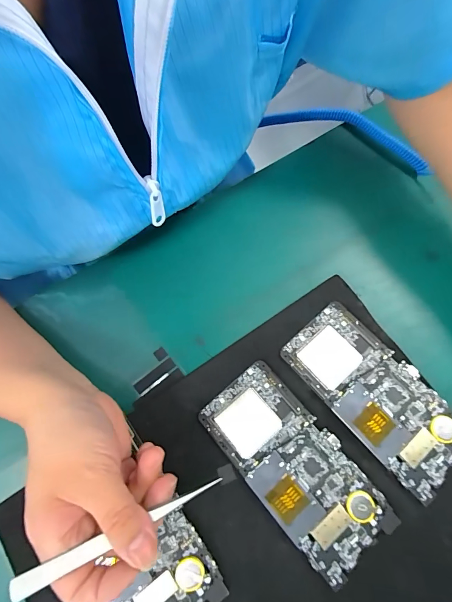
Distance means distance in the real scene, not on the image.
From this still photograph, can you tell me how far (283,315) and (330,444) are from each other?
0.373 ft

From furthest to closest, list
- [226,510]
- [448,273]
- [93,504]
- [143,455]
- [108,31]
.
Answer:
1. [448,273]
2. [226,510]
3. [143,455]
4. [93,504]
5. [108,31]

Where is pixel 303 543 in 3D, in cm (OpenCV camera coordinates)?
(5.7, 17.8, 25.0)

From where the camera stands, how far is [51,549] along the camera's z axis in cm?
19.2

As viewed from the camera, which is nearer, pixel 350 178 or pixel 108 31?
pixel 108 31

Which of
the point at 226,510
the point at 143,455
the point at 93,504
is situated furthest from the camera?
the point at 226,510

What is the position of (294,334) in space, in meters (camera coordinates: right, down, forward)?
(0.061, 0.029, 0.303)

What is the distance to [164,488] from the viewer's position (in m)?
0.216

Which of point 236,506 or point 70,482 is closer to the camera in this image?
point 70,482

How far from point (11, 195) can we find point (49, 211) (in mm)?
22

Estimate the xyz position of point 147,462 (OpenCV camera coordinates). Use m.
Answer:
(-0.050, 0.103, 0.218)

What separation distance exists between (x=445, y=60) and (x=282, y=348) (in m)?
0.231

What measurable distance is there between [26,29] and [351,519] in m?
0.340

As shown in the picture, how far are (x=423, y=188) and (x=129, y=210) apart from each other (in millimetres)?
298

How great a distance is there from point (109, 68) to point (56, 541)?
0.844 feet

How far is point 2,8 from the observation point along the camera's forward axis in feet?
0.421

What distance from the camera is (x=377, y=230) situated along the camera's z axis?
1.188ft

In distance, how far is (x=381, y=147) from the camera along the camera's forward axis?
0.354 meters

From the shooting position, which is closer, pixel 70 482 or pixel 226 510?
pixel 70 482

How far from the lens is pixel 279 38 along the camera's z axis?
0.205 meters

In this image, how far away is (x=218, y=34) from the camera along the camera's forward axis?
18.8cm

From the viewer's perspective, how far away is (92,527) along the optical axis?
207mm

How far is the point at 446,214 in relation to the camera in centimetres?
34.3
